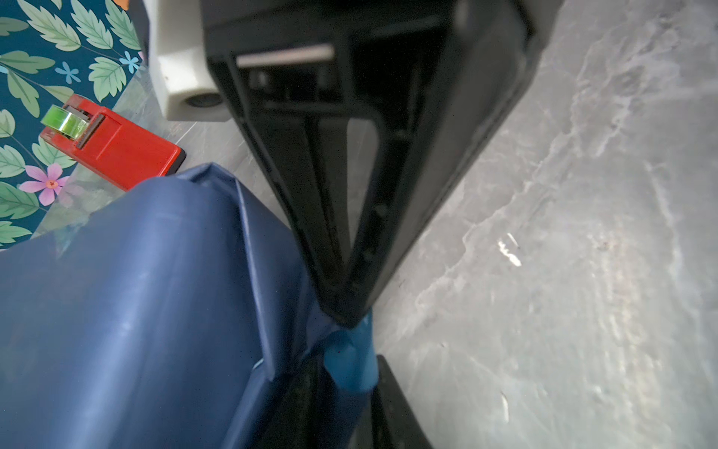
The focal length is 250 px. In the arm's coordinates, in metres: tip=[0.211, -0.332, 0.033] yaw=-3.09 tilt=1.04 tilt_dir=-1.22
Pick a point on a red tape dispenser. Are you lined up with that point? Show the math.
Red tape dispenser: pixel (112, 148)
Spot straight below the gripper: (365, 372)
Gap right in the image ~ -0.200 m
Gap up in the image ~ 0.160 m
Image right, in the arm's axes = (cos(yaw), sin(yaw)) = (cos(-3.09), sin(-3.09)) = (-0.999, -0.052)
Image up, in the arm's axes = (-sin(yaw), cos(yaw)) = (0.052, -0.999)
Move = gap right * image right + gap up * image up = -0.200 * (-0.999, -0.052) + 0.160 * (0.052, -0.999) = (0.208, -0.149) m
New position = tip + move = (0.211, -0.332) + (0.208, -0.149) = (0.419, -0.481) m
Length of the move = sqrt(0.208**2 + (-0.149)**2) = 0.256 m
Lined up (within 0.02 m)? 0.256 >= 0.02, so no
